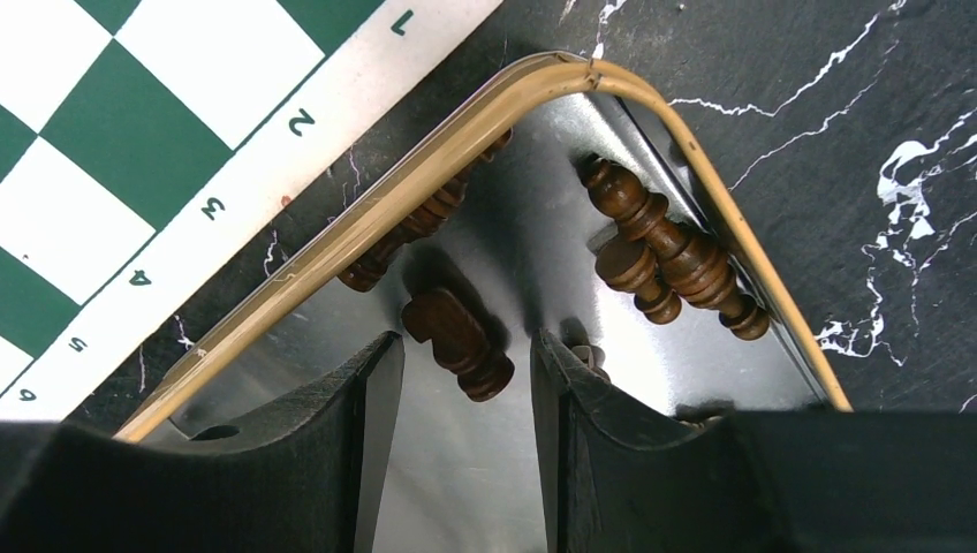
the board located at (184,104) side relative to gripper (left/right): left
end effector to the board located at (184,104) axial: 35 millimeters
